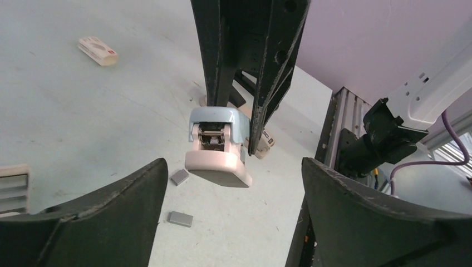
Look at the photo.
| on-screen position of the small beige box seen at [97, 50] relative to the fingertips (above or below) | above |
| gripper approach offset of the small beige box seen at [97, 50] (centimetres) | 26 |
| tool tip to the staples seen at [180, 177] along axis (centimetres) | 8 |
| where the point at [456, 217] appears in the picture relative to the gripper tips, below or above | below |
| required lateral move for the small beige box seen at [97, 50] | left |
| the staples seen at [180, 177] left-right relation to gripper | left |
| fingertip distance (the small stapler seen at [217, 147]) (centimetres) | 2 |
